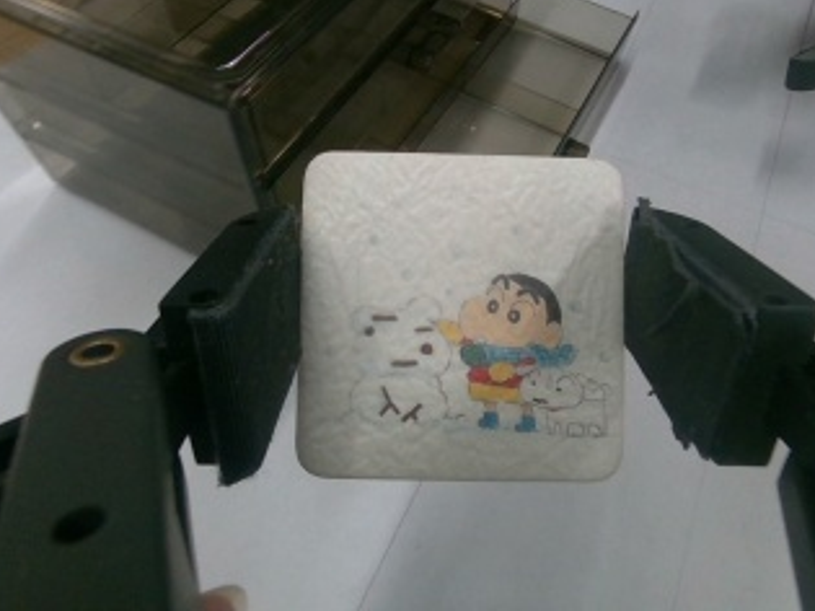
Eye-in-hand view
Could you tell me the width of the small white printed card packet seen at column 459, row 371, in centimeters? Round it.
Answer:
5 cm
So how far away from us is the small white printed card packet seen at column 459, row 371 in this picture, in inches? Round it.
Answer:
4 in
